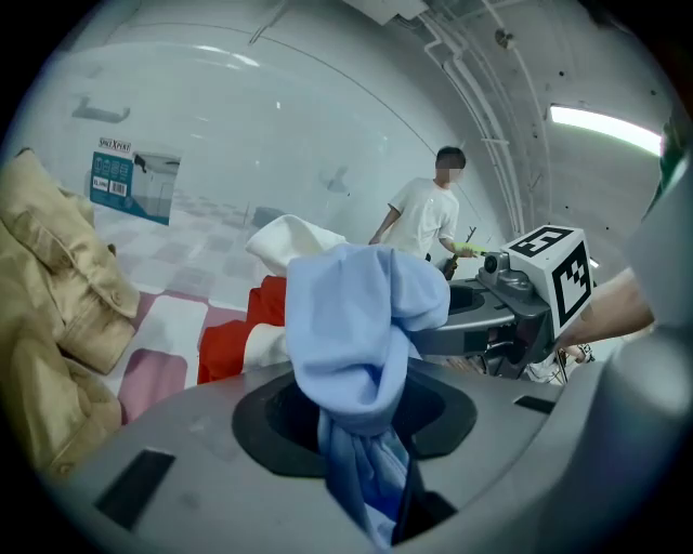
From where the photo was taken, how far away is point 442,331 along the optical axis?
10.7 cm

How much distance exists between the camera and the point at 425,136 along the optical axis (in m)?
1.500

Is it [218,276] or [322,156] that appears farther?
[322,156]

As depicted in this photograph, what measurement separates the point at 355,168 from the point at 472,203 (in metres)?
2.276

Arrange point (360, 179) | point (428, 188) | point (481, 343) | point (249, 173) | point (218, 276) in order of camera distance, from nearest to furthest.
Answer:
point (481, 343) → point (218, 276) → point (428, 188) → point (249, 173) → point (360, 179)

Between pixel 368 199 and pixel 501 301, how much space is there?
1.815 m

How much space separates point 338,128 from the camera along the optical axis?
1.196 m

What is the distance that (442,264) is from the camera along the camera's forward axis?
2807 millimetres

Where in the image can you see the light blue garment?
[357, 325]

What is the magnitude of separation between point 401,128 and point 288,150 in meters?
1.225

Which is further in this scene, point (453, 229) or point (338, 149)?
point (338, 149)

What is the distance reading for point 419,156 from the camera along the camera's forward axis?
5.306 ft

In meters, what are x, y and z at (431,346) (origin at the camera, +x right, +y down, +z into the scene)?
(0.062, 0.054, 0.111)

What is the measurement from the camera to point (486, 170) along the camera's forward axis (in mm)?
2062

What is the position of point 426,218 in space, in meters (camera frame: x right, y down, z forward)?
(0.515, -0.392, 1.012)

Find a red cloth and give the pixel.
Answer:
(234,335)

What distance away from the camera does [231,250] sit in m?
0.341

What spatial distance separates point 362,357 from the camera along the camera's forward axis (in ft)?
0.221

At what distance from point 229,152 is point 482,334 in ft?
5.829
